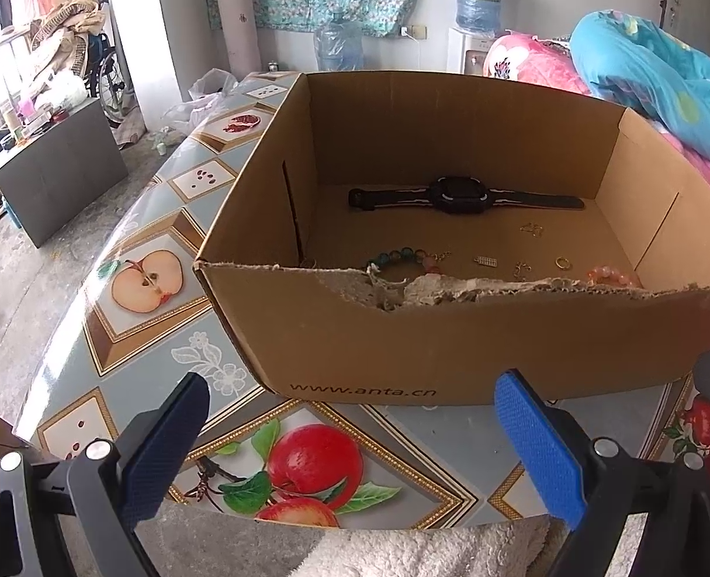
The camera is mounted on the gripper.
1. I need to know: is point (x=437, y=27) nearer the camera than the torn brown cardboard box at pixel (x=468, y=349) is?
No.
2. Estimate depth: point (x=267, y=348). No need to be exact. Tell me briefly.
Around 15 cm.
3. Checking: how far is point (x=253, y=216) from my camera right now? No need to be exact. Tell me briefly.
16 cm or so.
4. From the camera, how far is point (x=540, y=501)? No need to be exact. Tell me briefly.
Around 15 cm.
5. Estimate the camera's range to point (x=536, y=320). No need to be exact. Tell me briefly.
It's 12 cm away.
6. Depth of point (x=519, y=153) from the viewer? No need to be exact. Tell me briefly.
29 cm.
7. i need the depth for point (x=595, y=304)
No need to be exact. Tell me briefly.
Point (x=595, y=304) sits about 11 cm away.
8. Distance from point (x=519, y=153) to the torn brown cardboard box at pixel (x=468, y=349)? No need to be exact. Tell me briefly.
~24 cm
